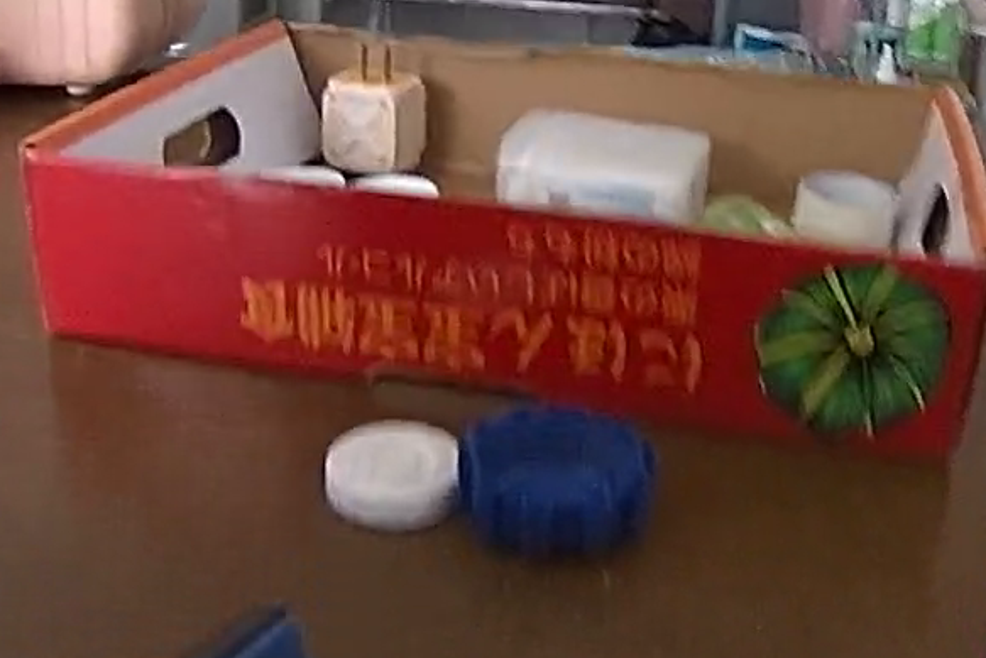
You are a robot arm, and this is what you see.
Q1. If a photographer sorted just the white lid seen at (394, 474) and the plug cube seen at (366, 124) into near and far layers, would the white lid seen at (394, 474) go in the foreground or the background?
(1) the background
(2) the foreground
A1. 2

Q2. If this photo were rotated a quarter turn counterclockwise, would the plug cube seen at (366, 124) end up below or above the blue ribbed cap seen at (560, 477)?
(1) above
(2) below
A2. 2

